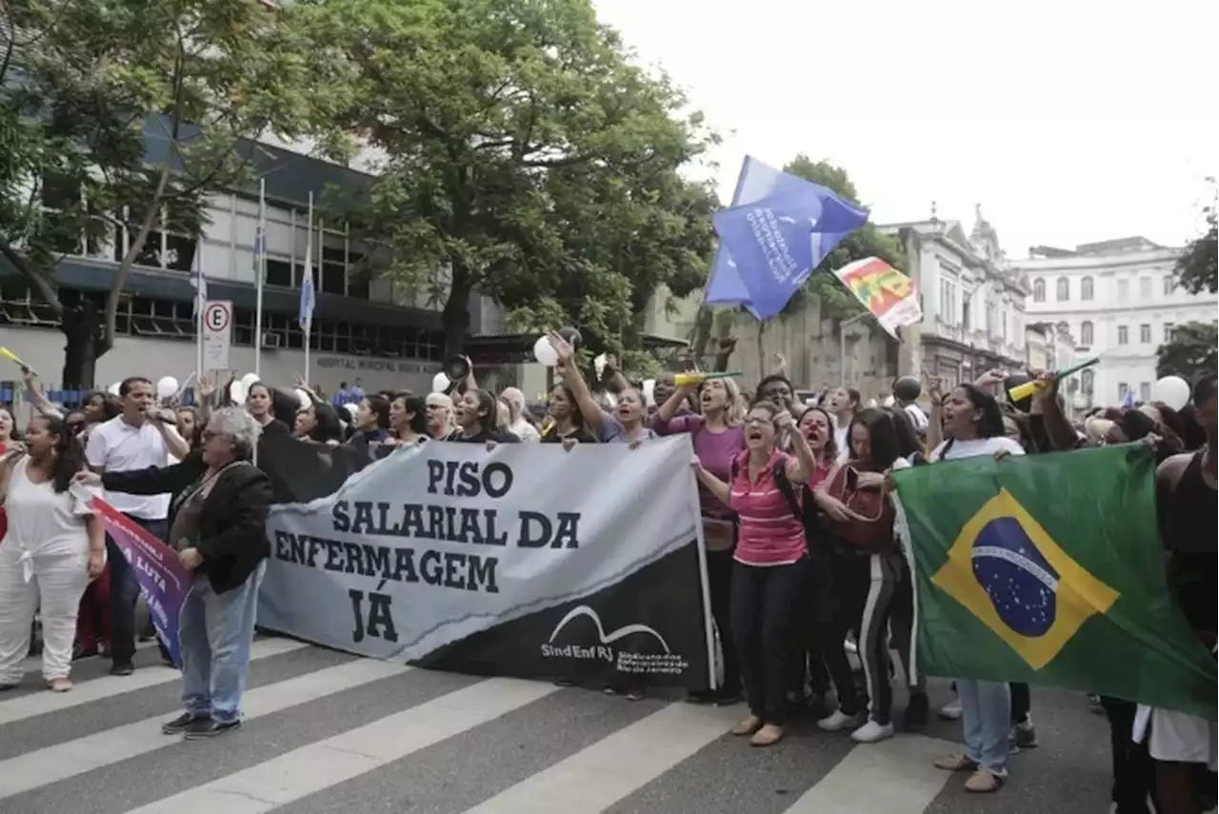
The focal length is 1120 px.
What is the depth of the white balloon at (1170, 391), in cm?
587.1
